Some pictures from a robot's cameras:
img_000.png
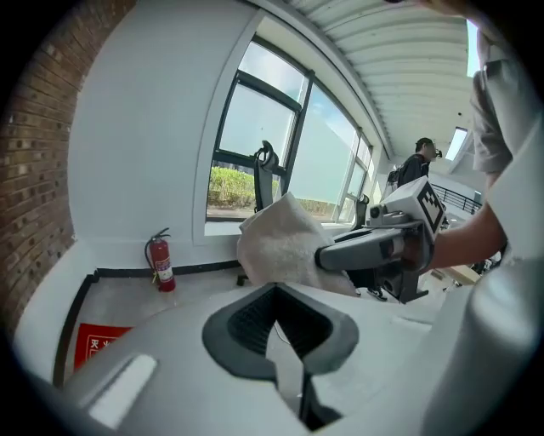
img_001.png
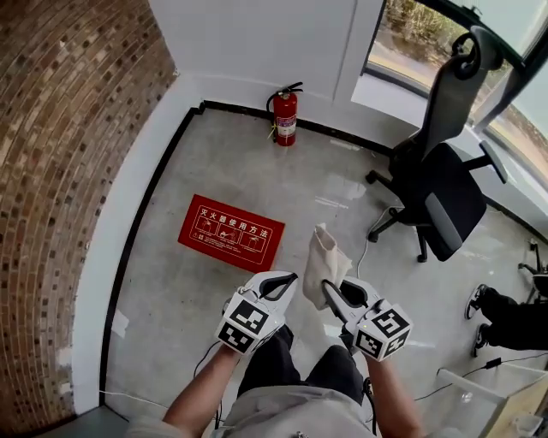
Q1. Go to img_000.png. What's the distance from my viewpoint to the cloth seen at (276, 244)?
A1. 146mm

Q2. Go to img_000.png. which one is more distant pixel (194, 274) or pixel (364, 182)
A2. Pixel (364, 182)

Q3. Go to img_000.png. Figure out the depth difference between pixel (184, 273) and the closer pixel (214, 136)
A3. 206mm

